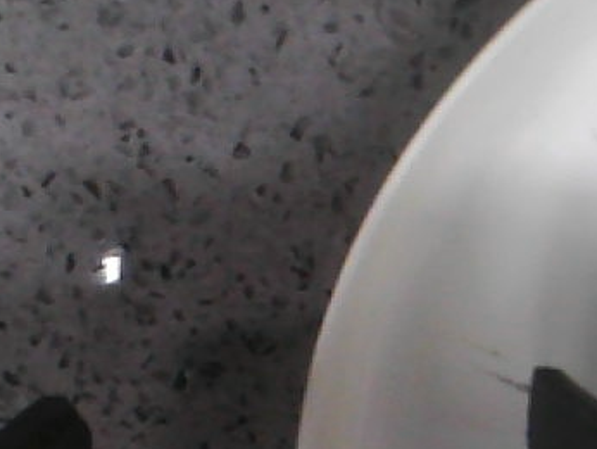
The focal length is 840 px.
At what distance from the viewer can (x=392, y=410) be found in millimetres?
131

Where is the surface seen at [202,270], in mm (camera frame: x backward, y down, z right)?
(-130, 7, -15)

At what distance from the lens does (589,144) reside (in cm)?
12.0

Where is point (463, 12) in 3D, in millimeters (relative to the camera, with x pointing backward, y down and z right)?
(-122, -30, 24)

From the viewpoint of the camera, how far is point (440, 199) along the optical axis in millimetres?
121

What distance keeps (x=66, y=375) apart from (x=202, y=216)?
0.034 metres

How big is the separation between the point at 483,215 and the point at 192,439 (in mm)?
58

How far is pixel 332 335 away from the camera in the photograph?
0.125m

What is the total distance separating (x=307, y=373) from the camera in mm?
131

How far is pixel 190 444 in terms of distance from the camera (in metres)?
0.134

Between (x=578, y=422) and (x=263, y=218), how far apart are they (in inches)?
2.10

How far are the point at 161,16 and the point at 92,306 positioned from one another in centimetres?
4.5

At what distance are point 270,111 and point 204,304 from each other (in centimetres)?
3.1

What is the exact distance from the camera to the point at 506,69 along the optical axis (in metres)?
0.113

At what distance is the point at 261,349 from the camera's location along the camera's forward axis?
5.16 inches

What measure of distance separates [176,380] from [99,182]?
0.109ft

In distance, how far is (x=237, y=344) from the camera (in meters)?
0.131

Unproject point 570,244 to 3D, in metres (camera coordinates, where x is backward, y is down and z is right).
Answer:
(-0.125, 0.003, 0.040)
